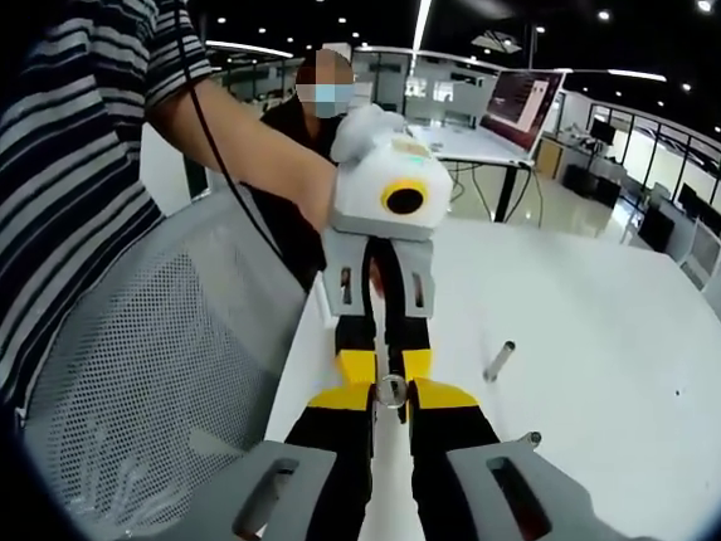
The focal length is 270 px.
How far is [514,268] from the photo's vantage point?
41.2 centimetres

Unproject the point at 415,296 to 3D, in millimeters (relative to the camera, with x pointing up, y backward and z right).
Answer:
(-18, -180, 38)

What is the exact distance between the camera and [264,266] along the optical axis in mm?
295

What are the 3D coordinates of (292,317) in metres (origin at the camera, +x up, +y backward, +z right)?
(-0.059, -0.324, -0.086)

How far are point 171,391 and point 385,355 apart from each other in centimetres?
22.5

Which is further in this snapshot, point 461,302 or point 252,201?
point 461,302

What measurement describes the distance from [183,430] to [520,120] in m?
0.818

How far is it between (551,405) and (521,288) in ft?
0.678

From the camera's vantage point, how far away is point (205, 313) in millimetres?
217

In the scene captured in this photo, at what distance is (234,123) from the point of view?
0.707ft

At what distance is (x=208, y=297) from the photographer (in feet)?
0.729

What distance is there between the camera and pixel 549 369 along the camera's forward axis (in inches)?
9.76

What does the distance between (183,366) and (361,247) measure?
0.182 metres

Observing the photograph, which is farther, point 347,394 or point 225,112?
point 225,112

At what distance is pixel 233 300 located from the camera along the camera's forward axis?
24.9cm

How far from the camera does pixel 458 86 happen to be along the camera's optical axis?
3.747 meters

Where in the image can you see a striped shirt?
[84,106]

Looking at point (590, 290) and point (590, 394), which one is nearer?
point (590, 394)
